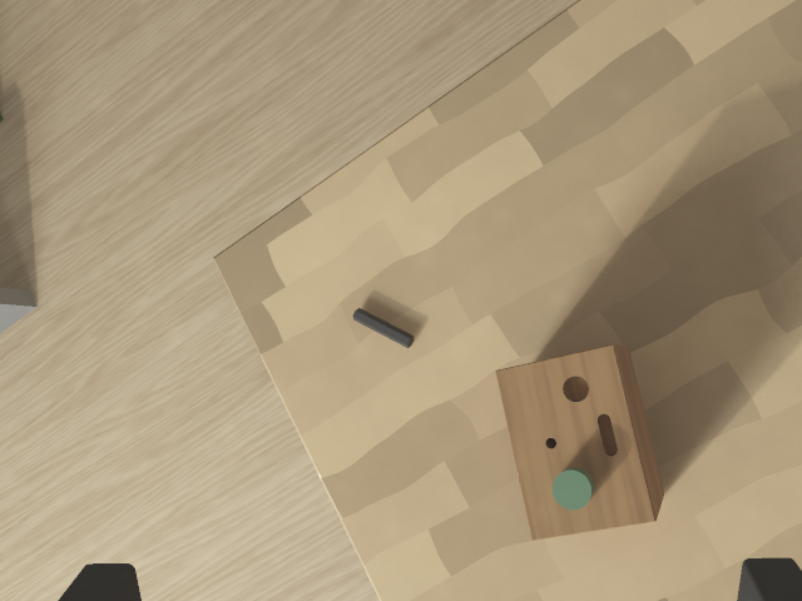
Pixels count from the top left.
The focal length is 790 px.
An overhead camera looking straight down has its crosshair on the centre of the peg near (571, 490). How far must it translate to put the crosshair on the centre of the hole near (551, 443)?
2.2 centimetres
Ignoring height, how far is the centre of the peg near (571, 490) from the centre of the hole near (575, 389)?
4.5 centimetres
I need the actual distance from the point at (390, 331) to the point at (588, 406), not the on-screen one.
14.9 centimetres
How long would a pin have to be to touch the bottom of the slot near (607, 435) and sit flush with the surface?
0.6 centimetres
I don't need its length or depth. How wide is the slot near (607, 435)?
0.6 centimetres
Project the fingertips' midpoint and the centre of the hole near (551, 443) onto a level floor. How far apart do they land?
2.8 centimetres
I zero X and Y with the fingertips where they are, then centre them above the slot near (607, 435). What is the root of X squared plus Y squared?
0.5 centimetres
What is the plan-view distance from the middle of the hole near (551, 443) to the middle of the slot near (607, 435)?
2.7 centimetres
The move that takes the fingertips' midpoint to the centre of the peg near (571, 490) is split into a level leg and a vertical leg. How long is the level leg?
2.6 centimetres
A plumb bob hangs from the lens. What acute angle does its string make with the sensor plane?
68°
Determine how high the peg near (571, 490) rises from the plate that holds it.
1.1 centimetres
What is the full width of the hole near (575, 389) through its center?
1.2 centimetres
